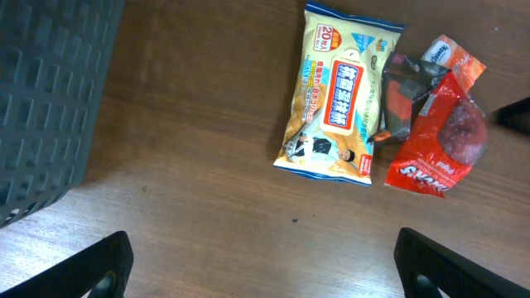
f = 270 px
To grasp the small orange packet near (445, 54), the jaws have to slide right.
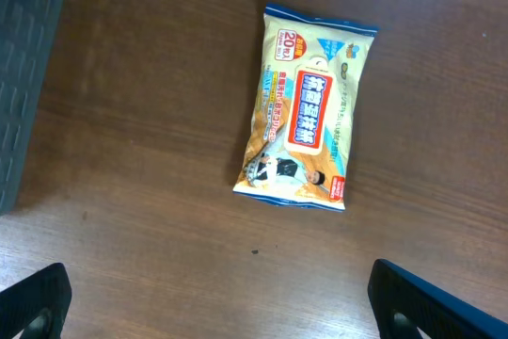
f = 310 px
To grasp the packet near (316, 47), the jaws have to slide right.
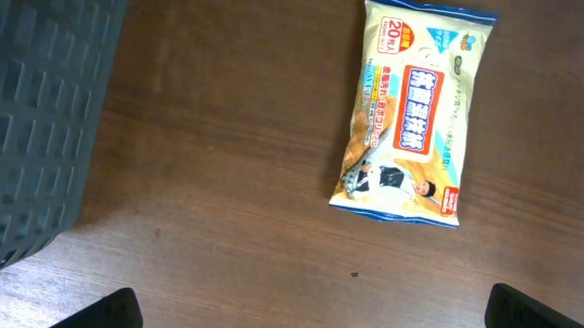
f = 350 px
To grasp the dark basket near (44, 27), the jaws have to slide left.
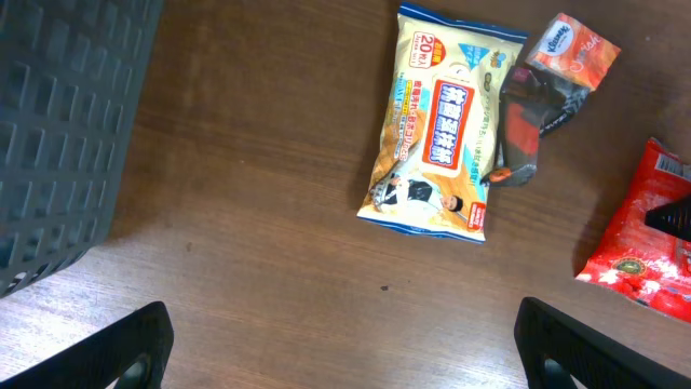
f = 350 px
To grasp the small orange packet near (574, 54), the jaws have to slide right.
